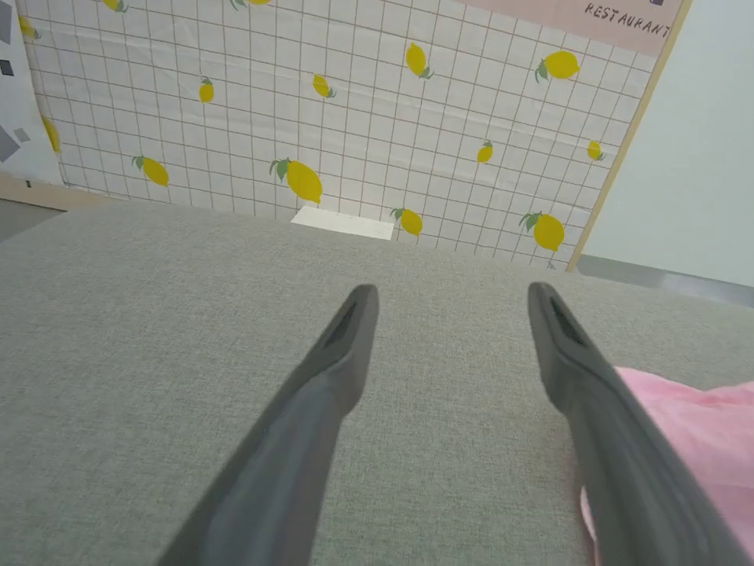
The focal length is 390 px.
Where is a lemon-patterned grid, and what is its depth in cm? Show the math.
Location: (213, 87)
Opposite edges: (29, 57), (615, 153)
Apparent size = sqrt((615 - 29)**2 + (153 - 57)**2) = 594 px
True size ~ 124.7 cm
Distance = focal length * true size / apparent size = 390 * 124.7 / 594 = 81.9 cm
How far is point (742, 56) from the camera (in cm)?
85.5
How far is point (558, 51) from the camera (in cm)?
73.9
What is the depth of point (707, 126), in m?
0.940
